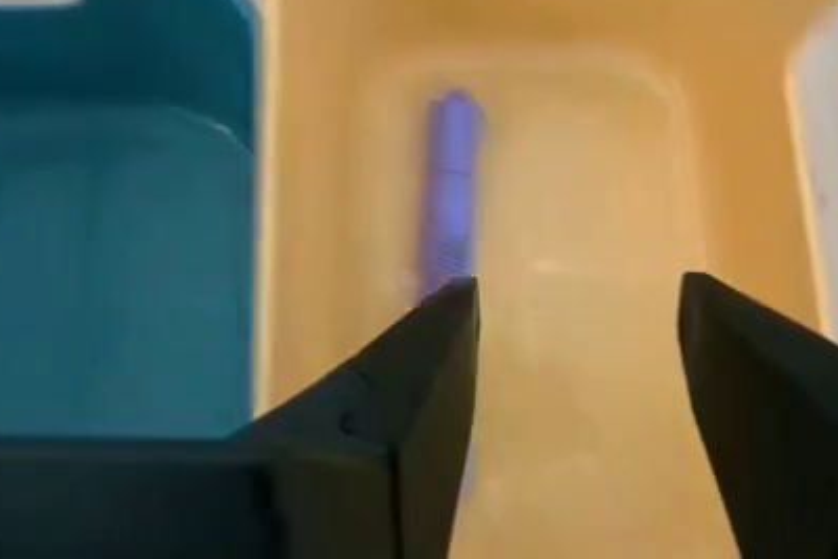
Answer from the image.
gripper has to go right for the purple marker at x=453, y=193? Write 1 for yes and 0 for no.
0
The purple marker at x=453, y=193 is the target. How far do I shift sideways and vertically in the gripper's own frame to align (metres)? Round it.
It's 0.03 metres left and 0.02 metres down in the gripper's frame.
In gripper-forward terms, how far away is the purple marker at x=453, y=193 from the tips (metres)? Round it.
Estimated 0.10 metres.
